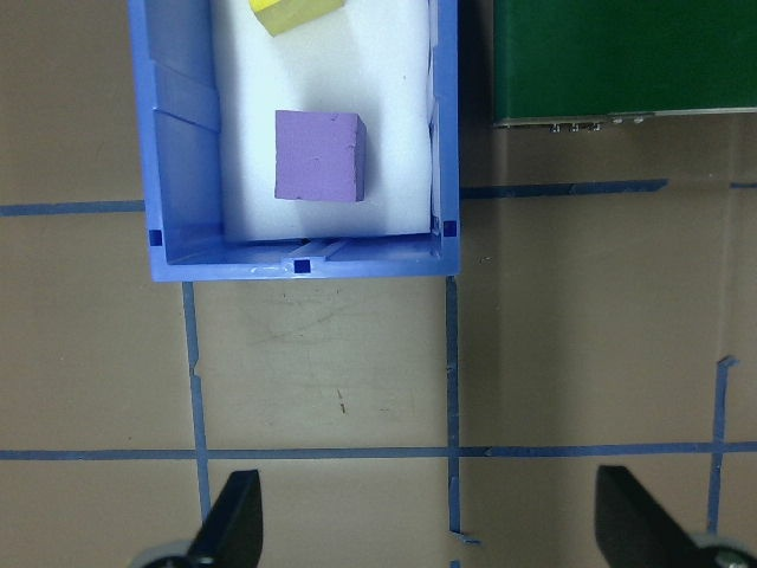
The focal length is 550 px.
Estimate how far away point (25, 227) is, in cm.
50.0
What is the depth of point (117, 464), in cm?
53.5
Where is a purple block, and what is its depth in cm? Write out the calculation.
Pixel: (318, 156)
Opposite edges: (319, 200), (320, 111)
Size in pixels = sqrt((320 - 319)**2 + (200 - 111)**2) = 89 px
True size ~ 6.0 cm
Depth = focal length * true size / size in pixels = 550 * 6.0 / 89 = 37.1 cm
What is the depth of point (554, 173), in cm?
46.2
